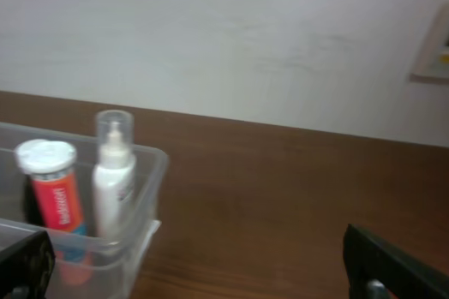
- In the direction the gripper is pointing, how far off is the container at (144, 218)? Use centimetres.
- 11.1 cm
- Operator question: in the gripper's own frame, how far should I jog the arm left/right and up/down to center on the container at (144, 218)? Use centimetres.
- Left: 3.6 cm and down: 7.9 cm
